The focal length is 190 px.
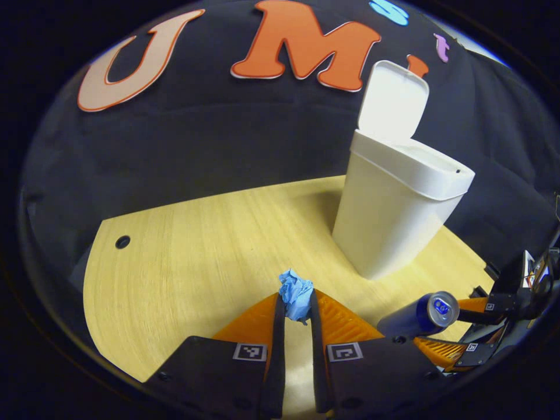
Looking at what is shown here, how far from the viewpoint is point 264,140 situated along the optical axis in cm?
44.7

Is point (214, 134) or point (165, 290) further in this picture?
point (214, 134)

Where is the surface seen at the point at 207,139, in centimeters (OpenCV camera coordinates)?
(-17.2, -18.6, 38.8)

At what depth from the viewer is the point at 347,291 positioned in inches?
12.35

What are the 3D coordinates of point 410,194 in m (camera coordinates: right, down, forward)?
(0.166, -0.024, 0.195)

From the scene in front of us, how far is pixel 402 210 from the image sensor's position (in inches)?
8.47

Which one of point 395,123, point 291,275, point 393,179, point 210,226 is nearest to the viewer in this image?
point 291,275

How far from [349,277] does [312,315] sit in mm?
283

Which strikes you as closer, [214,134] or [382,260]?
[382,260]

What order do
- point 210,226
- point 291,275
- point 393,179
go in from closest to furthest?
point 291,275 < point 393,179 < point 210,226

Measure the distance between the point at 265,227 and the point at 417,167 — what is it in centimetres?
35.7

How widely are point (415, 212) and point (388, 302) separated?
0.734 feet

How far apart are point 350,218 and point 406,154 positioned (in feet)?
0.626

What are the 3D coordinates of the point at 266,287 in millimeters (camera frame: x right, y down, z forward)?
(-28, 162, 319)

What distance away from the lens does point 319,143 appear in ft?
1.683

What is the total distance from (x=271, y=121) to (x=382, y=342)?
1.587 feet

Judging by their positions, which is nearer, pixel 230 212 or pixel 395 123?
pixel 395 123

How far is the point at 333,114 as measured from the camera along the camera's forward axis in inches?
17.71

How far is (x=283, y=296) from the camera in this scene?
12.6 centimetres

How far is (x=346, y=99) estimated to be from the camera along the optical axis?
0.421 meters

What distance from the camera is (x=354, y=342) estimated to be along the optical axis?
65 millimetres

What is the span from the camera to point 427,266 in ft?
1.155

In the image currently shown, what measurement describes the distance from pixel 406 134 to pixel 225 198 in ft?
1.739
